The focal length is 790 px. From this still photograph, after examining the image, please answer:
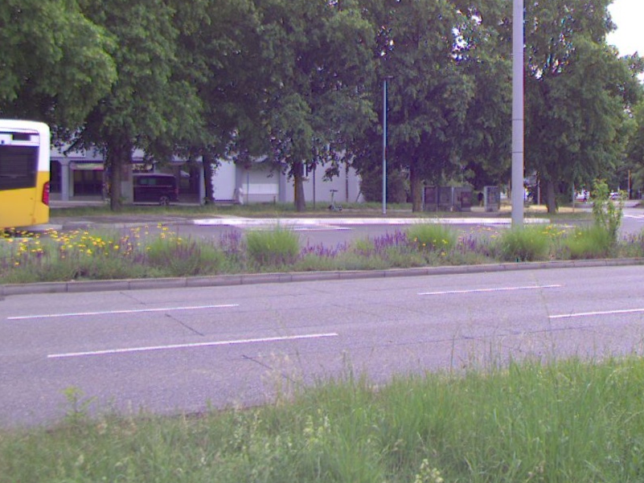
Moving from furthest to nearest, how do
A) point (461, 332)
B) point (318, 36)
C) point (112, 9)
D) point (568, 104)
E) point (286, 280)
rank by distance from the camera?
point (568, 104) > point (318, 36) > point (112, 9) > point (286, 280) > point (461, 332)

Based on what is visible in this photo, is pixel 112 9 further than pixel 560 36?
No

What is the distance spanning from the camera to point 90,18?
2557 cm

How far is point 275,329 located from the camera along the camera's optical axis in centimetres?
871

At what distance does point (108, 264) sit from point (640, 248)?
1290cm

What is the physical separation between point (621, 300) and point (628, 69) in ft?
107

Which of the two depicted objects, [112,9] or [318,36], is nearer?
[112,9]

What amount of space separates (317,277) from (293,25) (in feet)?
68.5

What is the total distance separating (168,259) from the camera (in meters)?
14.7

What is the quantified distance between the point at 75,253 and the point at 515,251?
9469 mm

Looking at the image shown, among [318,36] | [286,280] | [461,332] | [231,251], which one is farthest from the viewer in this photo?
[318,36]

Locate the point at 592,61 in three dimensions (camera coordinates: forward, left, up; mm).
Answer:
(36285, -12832, 8207)

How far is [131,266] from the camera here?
14.4 meters

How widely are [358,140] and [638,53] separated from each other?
15.7m

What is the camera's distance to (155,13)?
29209 mm

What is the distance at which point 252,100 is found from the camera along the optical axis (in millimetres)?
40869

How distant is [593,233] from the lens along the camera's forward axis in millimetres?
19173

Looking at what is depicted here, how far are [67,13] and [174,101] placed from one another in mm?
6827

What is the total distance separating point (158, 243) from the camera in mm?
14975

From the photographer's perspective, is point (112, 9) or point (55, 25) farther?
point (112, 9)

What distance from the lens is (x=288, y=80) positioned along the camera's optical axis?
115 ft

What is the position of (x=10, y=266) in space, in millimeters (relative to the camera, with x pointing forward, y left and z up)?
(13747, 5156, -386)

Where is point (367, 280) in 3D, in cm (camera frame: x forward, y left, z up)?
(1380, -80, -65)
